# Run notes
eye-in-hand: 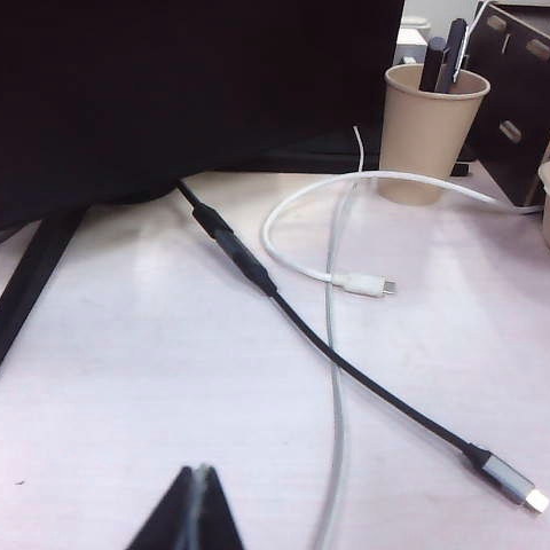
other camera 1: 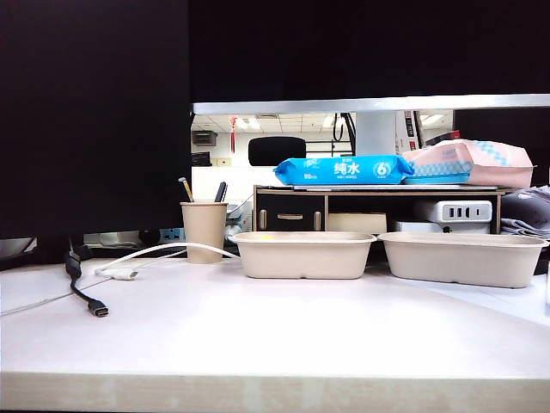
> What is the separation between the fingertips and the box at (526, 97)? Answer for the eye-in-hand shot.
About 43.2 cm.
